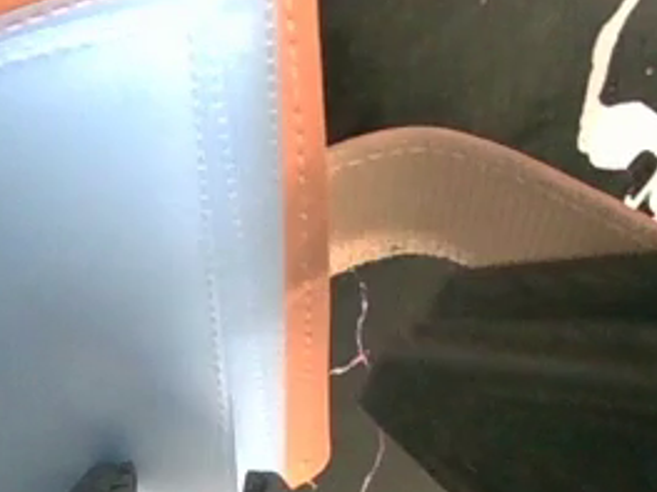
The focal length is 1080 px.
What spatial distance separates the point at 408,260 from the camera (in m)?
0.164

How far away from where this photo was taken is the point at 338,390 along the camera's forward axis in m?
0.173

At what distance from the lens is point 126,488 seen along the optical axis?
133 mm

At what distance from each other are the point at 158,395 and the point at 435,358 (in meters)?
0.038

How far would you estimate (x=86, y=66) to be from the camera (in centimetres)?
10.5

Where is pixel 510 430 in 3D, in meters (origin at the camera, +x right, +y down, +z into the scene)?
(0.019, 0.020, 0.115)

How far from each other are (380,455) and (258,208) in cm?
8.1

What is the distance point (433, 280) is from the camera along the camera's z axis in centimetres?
17.1

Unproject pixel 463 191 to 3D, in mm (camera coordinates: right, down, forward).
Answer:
(18, -7, 154)

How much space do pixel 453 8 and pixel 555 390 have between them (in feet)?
0.179

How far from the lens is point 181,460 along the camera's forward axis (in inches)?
5.78

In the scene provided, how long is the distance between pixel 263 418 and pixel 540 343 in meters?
0.050

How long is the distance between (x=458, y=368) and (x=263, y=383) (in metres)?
0.038

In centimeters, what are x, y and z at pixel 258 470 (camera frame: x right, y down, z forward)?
(-1.0, 3.1, 14.6)

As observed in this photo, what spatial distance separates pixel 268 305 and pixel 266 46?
0.037 m

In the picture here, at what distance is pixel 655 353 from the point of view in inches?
4.15

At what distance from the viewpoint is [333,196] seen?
0.464 feet

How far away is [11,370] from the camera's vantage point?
0.121m
